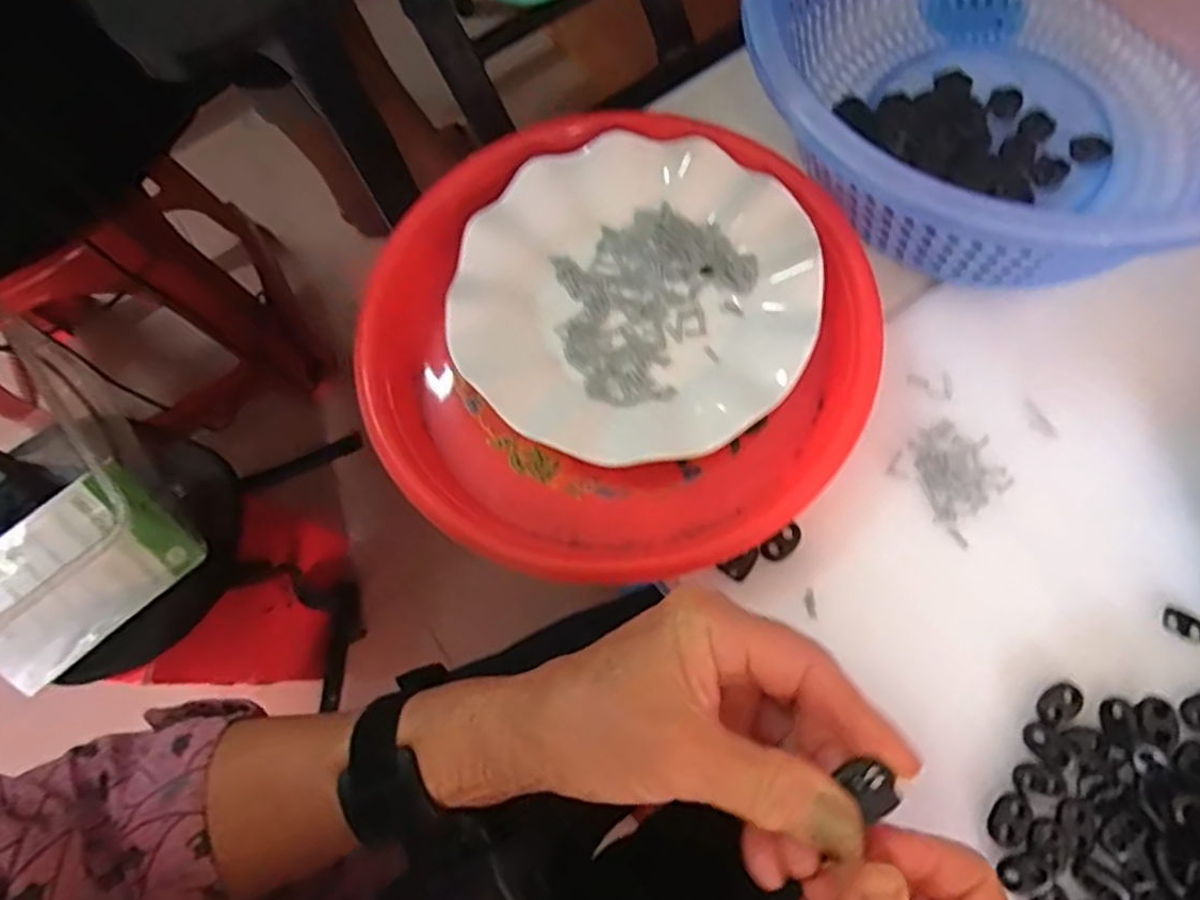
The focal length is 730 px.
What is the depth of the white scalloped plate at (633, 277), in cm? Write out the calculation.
Edges: (444, 298), (822, 298)
Physical size ≈ 19.6 cm
Apparent size = 822 - 444 = 378 px
Depth = focal length · physical size / apparent size = 730 · 19.6 / 378 = 37.9 cm
